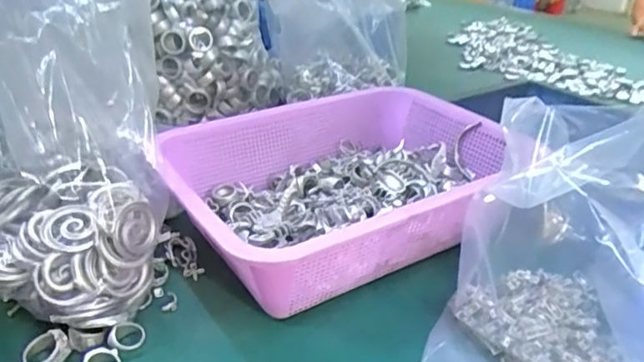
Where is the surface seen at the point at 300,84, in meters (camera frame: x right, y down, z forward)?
(-0.025, -0.114, 0.649)

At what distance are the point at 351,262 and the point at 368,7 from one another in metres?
0.382

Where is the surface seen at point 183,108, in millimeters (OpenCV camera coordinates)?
(-150, -79, 598)

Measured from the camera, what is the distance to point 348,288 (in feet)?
1.364

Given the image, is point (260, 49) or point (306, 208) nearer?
point (306, 208)

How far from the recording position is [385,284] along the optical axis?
43.6 centimetres

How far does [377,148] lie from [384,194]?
0.135 meters

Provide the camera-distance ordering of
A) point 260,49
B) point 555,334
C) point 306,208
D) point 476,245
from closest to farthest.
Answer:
point 555,334
point 476,245
point 306,208
point 260,49

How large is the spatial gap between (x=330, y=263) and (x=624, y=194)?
17.9cm

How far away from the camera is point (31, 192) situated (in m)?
0.413

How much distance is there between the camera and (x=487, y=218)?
410 mm

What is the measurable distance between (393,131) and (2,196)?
0.376m

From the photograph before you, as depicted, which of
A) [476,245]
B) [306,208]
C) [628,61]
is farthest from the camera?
[628,61]

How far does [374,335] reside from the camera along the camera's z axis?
1.253 feet

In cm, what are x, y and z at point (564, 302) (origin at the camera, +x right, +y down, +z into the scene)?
(16.2, 8.1, 36.8)

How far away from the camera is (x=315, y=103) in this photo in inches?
22.17

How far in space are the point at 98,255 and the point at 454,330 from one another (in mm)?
248

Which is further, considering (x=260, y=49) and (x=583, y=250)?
(x=260, y=49)

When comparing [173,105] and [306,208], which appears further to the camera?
[173,105]

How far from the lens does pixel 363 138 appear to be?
0.597 meters

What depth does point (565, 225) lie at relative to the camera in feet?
1.367

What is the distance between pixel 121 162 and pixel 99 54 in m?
0.123

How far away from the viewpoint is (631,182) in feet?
0.978
